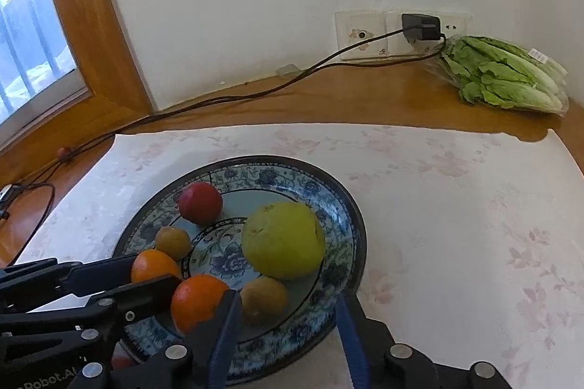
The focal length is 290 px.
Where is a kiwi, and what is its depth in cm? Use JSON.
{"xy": [265, 298], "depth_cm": 14.1}
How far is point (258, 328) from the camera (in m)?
0.15
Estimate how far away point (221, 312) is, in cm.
10.1
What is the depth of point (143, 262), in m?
0.16
